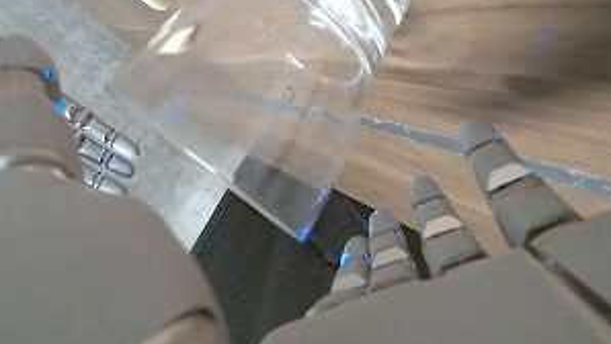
Distance from camera: which is greater, point column 601, row 19 or point column 413, row 87?
point column 413, row 87
Estimate the camera's range to point column 411, row 156.
roughly 14.5 inches
Estimate the distance from the camera to point column 515, row 123.
roughly 8.9 inches
Answer this for the image: point column 464, row 91 closer to the camera than point column 171, row 170?
yes
Looking at this photo, what's the depth of point column 554, row 15?
roughly 6.1 inches
What is the true 3D distance from point column 171, row 170 to point column 601, row 19?
roughly 38.5 inches
Let me check the distance from point column 464, row 91 to point column 411, row 156.
roughly 5.4 inches
What's the length of the vector from point column 515, row 123 to point column 413, row 87?
roughly 2.5 inches
